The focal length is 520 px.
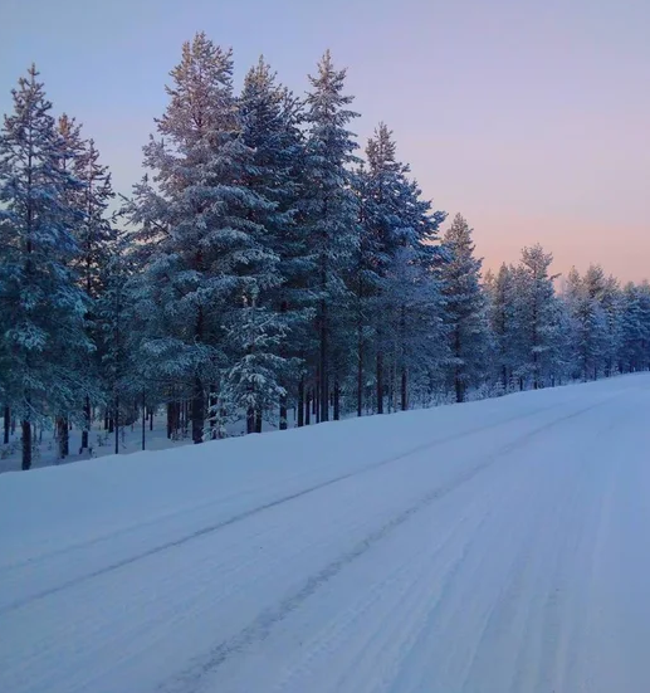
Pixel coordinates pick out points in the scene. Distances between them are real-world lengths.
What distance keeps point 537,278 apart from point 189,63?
112 feet

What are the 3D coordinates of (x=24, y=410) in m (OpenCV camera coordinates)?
(-9.90, 2.11, 17.31)

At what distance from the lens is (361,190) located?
86.7 ft

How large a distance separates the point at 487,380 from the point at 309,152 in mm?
35269

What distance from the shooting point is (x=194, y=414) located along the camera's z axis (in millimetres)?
17688

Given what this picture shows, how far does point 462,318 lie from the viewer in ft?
111

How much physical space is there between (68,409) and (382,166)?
62.7 feet

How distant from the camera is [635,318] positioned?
7061 cm

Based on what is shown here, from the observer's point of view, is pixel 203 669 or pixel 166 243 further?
pixel 166 243

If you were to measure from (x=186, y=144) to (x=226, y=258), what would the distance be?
428cm

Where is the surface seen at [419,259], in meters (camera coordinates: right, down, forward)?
(5.10, -4.69, 27.83)

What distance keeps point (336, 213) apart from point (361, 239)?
3918mm

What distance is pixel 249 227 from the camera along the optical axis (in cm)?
1780

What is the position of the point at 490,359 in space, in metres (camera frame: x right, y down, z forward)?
(14.37, 1.09, 44.57)

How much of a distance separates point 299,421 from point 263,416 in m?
3.87

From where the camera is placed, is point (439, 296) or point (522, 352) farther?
point (522, 352)

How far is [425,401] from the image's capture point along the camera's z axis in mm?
38579

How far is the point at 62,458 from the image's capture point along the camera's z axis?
2339cm

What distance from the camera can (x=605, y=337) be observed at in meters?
57.1

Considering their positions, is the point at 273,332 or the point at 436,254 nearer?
the point at 273,332

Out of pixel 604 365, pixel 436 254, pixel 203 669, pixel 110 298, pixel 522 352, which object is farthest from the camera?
pixel 604 365

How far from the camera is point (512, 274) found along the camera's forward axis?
166 feet

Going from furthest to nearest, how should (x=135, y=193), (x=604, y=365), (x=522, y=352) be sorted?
(x=604, y=365)
(x=522, y=352)
(x=135, y=193)
